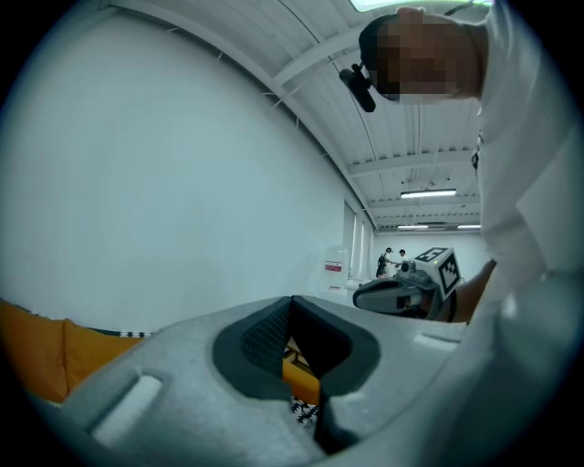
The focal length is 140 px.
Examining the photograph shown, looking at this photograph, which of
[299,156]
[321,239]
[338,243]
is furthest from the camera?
[338,243]

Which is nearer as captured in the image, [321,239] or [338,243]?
[321,239]

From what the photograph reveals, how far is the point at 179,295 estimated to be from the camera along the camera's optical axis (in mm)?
627

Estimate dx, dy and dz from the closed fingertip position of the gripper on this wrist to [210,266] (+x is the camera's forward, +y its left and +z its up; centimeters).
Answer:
(68.3, 53.7, -16.8)

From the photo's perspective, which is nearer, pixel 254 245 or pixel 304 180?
pixel 254 245

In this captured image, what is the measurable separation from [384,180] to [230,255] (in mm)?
3302

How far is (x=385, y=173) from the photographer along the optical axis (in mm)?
2415

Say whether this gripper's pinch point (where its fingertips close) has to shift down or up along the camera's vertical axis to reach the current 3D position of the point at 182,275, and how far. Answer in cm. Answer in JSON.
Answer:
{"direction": "down", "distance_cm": 20.1}

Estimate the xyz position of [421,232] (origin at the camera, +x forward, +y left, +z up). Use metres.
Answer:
(4.154, -4.932, 0.008)

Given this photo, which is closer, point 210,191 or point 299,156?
point 210,191

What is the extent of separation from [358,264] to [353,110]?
373.2 cm

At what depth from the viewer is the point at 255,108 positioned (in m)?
1.041

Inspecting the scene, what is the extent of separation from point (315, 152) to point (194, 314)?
7.446 ft

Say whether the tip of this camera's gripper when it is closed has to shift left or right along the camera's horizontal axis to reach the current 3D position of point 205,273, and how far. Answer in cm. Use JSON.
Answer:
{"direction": "left", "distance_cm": 55.7}

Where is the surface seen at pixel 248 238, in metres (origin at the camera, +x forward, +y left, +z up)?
(1.024, 0.338, -0.047)

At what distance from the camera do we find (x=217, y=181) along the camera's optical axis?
839 millimetres

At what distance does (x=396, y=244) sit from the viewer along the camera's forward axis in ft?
15.113

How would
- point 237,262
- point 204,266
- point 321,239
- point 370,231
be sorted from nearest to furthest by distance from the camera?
point 204,266, point 237,262, point 321,239, point 370,231

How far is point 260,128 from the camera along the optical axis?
1.101 m

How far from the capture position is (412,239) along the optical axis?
4.308 m

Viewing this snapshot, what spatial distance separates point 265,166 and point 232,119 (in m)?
0.501

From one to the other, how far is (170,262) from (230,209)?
1.684 feet

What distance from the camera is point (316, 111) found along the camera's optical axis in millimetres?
1415

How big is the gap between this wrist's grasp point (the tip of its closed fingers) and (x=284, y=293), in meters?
1.304

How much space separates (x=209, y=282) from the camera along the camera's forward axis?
778 mm

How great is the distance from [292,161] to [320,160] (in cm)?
74.1

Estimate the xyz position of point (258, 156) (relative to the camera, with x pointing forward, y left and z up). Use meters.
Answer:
(1.099, 0.298, 0.668)
